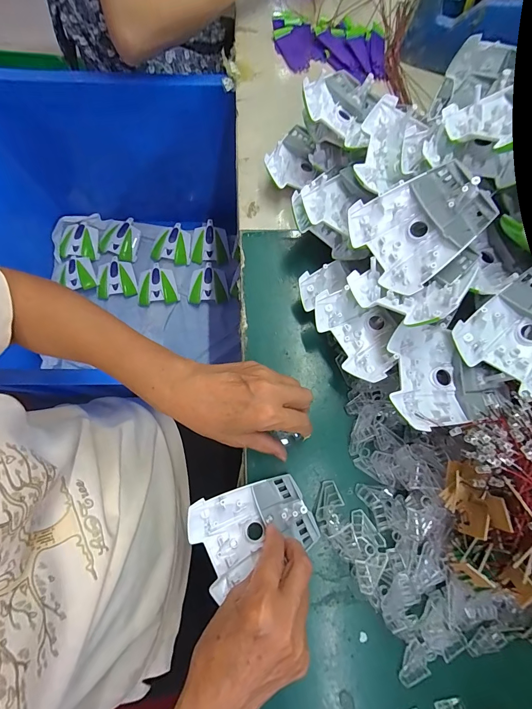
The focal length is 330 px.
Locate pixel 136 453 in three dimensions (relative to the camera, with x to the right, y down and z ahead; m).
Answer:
(-0.156, 0.119, 0.394)

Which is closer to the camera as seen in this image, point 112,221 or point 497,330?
point 497,330

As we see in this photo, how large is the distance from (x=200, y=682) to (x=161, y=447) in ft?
0.801

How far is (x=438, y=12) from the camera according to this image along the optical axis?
42.5 centimetres

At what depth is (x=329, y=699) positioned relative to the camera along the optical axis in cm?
29.2

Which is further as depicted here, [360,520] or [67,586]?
[360,520]

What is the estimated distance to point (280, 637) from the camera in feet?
0.742

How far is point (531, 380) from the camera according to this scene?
0.928 ft

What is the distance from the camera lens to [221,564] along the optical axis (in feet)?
0.993

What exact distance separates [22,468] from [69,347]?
0.110 m

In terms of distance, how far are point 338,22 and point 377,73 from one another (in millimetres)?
99

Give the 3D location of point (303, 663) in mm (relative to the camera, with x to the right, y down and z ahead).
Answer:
(27, 222, 235)

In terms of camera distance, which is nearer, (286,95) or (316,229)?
(316,229)

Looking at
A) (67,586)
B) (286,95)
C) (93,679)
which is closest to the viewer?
(67,586)

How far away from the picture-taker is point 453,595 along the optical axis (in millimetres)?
291

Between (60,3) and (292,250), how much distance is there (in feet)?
1.805

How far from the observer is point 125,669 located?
336 mm

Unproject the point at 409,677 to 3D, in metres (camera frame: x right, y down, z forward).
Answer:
(0.128, 0.288, 0.291)

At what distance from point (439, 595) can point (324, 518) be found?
124 mm

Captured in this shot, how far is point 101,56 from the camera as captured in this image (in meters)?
0.545

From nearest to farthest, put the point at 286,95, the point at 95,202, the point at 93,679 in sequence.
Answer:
the point at 93,679, the point at 286,95, the point at 95,202

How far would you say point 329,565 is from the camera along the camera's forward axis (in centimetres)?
31.7

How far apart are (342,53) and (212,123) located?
245 millimetres
